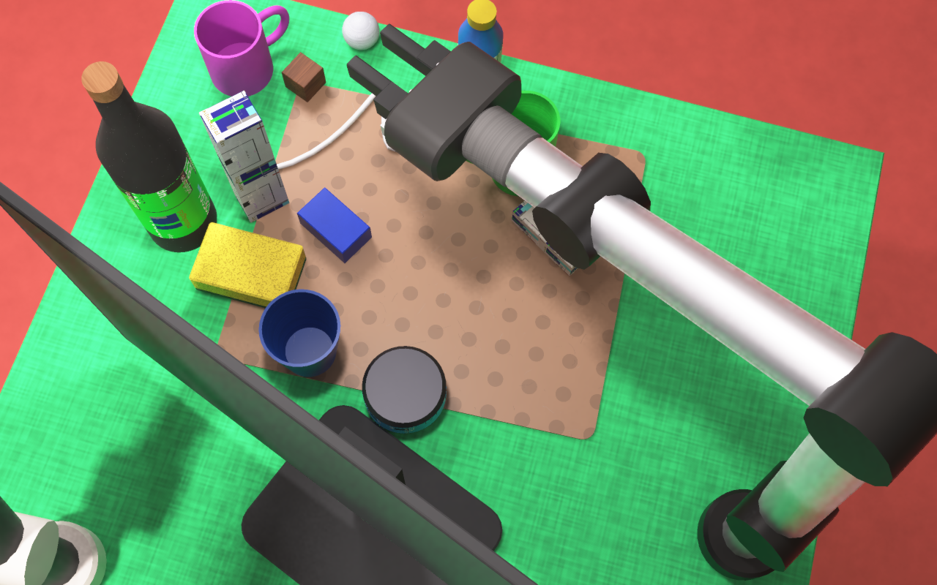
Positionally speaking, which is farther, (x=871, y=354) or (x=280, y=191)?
(x=280, y=191)

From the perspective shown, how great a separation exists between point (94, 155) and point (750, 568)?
155.1 centimetres

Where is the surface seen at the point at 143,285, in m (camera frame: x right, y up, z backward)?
(-0.347, 0.007, -1.171)

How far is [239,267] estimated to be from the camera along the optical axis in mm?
1140

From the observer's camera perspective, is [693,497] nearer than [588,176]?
No

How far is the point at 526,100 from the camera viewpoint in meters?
1.14

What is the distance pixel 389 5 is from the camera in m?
2.24

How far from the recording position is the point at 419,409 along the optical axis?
1.09m

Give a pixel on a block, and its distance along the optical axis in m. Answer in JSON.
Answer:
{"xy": [334, 224], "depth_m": 1.163}

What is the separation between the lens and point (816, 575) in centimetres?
187.5

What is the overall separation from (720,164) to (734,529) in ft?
1.46

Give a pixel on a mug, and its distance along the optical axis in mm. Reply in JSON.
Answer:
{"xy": [234, 36], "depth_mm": 1255}

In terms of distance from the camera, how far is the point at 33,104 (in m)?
2.15

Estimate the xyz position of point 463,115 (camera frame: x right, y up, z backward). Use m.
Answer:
(-0.004, 0.145, -0.896)

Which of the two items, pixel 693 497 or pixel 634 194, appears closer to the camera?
pixel 634 194

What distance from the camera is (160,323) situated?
72.0cm

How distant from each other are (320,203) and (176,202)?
15.8 centimetres

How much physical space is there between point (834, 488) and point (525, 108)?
0.55 m

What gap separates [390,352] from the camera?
43.77 inches
